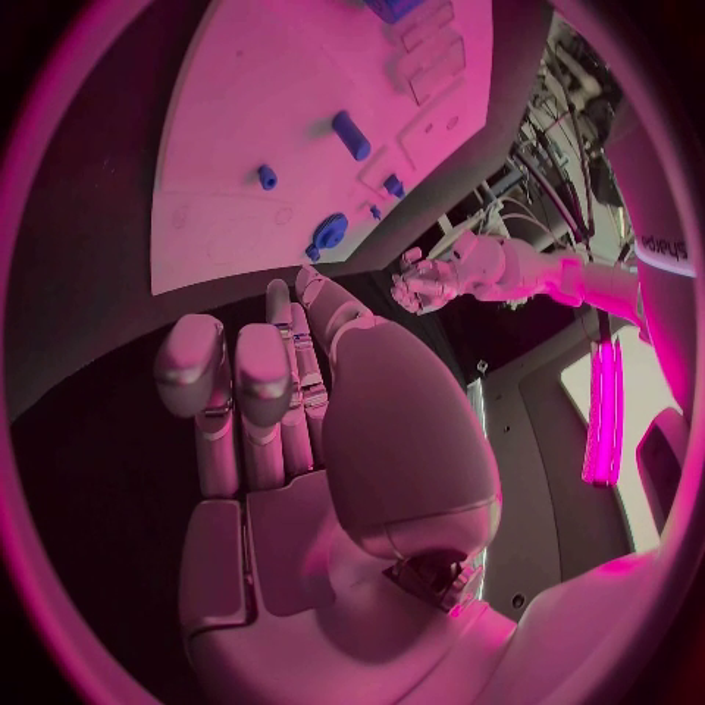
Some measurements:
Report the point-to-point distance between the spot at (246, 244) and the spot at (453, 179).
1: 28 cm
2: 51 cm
2
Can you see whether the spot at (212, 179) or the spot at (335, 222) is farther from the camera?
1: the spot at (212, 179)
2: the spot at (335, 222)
2
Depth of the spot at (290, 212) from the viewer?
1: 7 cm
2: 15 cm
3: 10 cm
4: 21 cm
4
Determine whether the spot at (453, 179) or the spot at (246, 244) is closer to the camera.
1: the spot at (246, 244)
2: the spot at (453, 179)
1
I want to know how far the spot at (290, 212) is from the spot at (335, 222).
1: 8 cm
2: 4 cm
1
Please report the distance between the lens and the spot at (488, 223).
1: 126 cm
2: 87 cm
1
